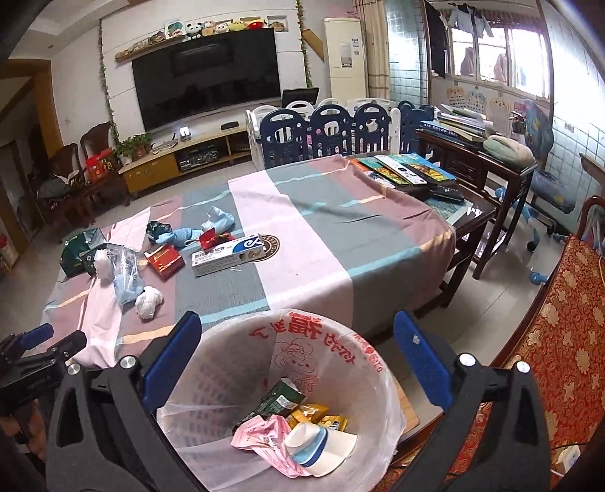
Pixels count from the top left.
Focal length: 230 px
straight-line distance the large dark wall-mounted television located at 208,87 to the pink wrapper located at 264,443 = 9.6 ft
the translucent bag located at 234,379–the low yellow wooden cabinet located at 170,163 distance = 7.7 ft
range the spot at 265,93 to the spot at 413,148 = 5.9 ft
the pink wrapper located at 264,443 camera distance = 0.8 ft
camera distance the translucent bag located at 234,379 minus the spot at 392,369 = -1.0 ft
